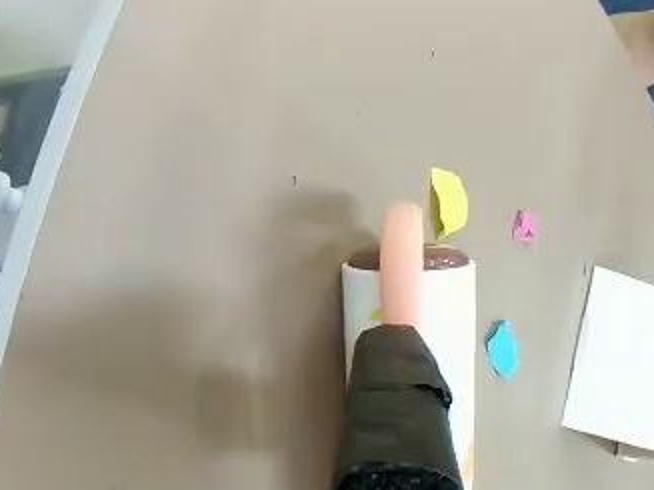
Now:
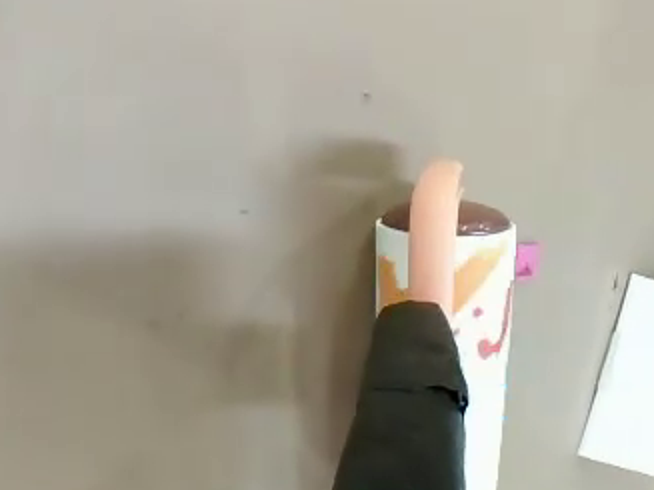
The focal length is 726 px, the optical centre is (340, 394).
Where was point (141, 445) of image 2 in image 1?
[263, 299]
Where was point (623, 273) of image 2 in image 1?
[588, 263]
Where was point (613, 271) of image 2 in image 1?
[579, 260]
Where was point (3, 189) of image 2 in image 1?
[194, 35]
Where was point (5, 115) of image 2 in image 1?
out of view
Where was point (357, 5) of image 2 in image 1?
out of view
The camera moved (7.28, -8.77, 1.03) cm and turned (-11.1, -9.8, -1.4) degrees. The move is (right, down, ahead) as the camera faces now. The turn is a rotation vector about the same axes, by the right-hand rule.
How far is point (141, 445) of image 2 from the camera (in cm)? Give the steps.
In image 1: (263, 299)
Lens distortion: small
With the camera's turn undone = (263, 299) rotated by (11.1, 9.8, 1.4) degrees = (391, 150)
Shift in y = 150 - 445 = -295 px
Pixels from centre = 150 - 394 = -244 px
Depth = (focal length × move down - pixels from centre × move ahead) / shift = (726 × (-8.77) - (-244) × 1.03) / (-295) = (-6367.02 - (-251.32)) / (-295) = -6115.7 / (-295) = 20.7 cm
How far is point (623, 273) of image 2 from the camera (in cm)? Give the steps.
In image 1: (588, 263)
Lens distortion: too large to triangulate
Depth by eye ≈ 35.7 cm
